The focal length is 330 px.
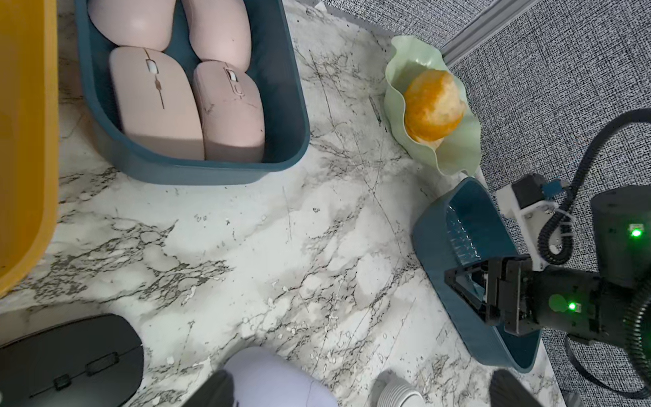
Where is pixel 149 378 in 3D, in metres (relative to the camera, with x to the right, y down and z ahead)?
(-0.114, 0.108, 0.234)

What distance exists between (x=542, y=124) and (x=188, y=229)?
63.9cm

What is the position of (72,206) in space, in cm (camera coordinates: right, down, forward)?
(-16.5, 0.1, 23.7)

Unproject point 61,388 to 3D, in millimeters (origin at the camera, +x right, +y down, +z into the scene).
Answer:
(-136, 90, 189)

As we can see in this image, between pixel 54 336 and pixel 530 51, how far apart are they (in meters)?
0.763

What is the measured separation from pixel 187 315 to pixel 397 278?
24.1cm

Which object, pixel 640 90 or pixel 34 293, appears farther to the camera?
pixel 640 90

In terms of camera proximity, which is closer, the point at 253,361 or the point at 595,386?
the point at 253,361

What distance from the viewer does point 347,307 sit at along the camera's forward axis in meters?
0.348

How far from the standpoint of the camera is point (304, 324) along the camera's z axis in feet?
1.031

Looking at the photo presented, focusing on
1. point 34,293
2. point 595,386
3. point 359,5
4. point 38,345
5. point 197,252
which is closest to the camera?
point 38,345

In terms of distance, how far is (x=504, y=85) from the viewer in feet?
2.118

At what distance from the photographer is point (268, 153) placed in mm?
326

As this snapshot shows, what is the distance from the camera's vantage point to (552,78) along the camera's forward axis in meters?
0.584

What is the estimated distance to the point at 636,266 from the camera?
0.215 metres

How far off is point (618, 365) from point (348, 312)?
581mm

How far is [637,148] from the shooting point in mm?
503

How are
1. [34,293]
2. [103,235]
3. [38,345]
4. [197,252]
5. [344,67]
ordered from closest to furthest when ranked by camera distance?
[38,345] < [34,293] < [103,235] < [197,252] < [344,67]

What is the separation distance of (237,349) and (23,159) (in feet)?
0.603

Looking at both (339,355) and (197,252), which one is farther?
(339,355)

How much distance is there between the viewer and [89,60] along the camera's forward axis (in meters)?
0.207

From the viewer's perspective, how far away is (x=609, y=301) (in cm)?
24.1

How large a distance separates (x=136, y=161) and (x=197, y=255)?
0.272 feet
